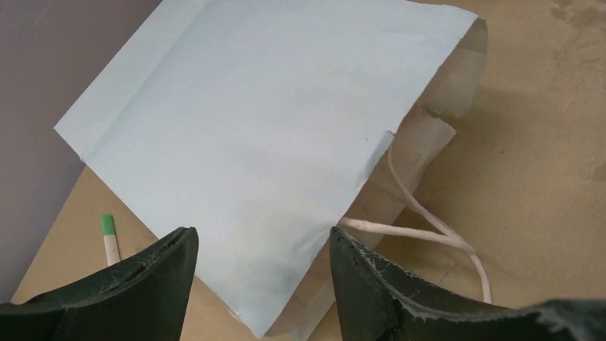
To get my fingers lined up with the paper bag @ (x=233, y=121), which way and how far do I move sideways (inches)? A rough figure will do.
left 1

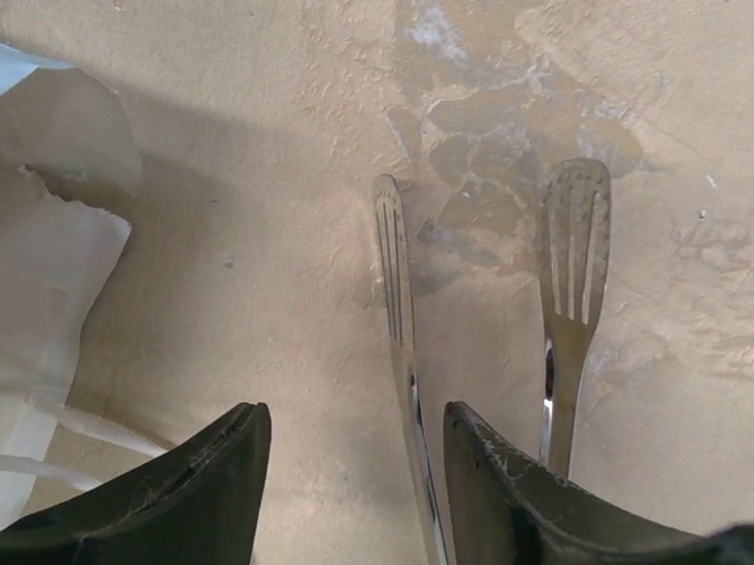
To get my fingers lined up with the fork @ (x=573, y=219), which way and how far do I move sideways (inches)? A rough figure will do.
right 3

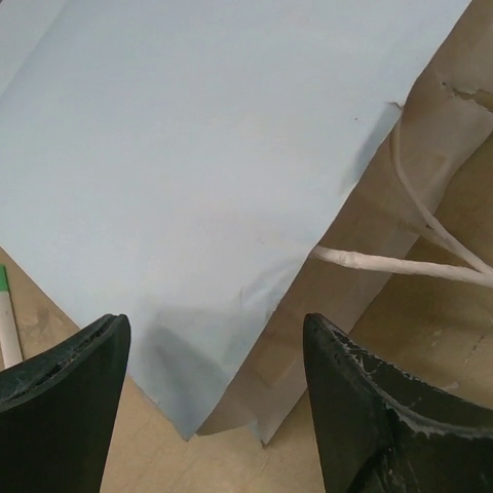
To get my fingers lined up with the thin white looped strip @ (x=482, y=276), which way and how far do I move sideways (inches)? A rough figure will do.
right 4

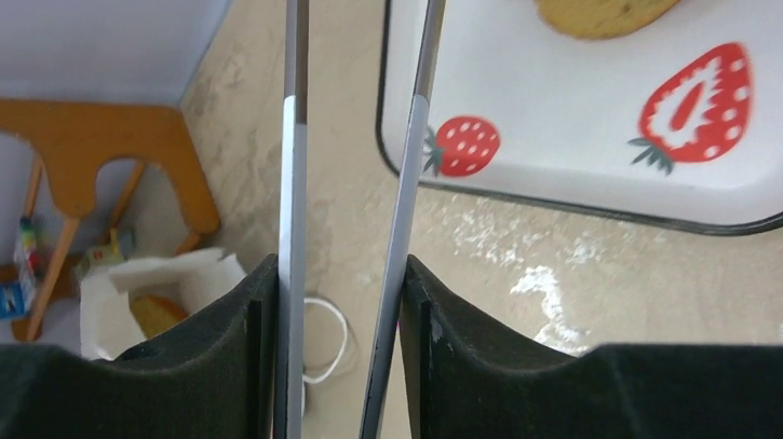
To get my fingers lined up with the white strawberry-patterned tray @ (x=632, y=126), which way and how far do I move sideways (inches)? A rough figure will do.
right 6

